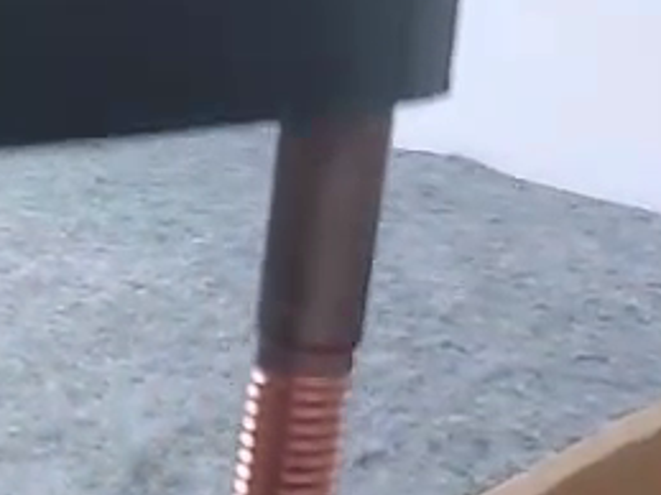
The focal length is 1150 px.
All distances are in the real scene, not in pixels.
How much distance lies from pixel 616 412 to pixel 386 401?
61mm

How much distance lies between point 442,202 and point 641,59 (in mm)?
89

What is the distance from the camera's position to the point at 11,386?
30.7 centimetres

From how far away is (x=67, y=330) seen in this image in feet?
1.109

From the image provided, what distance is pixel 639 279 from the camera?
0.386 metres

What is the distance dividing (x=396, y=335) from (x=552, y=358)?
0.046 m

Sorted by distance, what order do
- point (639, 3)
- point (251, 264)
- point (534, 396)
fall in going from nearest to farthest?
point (534, 396)
point (251, 264)
point (639, 3)

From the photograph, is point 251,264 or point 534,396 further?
point 251,264

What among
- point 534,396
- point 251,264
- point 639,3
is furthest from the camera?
point 639,3

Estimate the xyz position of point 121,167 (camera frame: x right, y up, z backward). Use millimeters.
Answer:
(-85, 32, -473)

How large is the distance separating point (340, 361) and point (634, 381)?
234 mm

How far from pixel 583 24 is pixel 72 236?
206mm

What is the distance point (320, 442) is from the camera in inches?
4.12

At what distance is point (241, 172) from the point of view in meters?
0.473

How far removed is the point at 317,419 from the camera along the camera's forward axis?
10.4 centimetres

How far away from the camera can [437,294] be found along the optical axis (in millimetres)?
368

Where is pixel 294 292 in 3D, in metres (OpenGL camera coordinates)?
(-0.003, -0.004, -0.103)

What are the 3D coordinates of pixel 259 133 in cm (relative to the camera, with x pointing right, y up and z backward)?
(-3.2, 5.0, -52.1)

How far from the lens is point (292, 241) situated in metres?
0.104

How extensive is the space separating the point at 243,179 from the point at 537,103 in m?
0.120

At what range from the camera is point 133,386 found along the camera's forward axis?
12.20 inches

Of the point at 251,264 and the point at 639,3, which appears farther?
the point at 639,3

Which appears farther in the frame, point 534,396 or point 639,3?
point 639,3
